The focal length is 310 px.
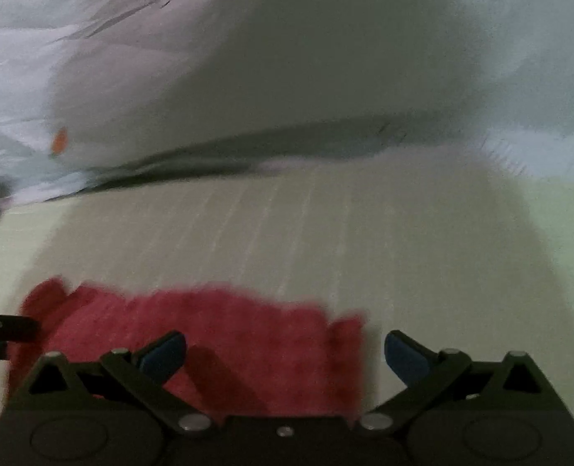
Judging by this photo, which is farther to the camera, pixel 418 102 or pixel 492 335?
pixel 418 102

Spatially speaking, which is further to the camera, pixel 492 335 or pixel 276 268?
pixel 276 268

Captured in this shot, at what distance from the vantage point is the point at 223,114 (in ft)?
0.989

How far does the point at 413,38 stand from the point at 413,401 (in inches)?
10.75

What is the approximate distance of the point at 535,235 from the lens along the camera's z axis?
20.0cm

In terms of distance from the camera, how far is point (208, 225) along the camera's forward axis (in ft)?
0.945

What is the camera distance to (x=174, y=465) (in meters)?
0.039

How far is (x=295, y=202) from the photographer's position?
0.937ft

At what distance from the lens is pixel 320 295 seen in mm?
206

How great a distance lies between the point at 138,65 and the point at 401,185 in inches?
11.55

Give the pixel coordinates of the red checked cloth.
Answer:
[240,343]

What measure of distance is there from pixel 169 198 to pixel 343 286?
9.26 inches

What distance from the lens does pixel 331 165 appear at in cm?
31.8

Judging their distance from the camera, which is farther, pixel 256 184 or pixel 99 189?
pixel 99 189

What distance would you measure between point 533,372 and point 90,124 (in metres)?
0.453

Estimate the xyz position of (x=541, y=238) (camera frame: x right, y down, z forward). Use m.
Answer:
(0.214, -0.001, 0.196)

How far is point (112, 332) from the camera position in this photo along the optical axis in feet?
0.577

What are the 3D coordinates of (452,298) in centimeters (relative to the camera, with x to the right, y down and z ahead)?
(11.0, 4.2, 18.1)
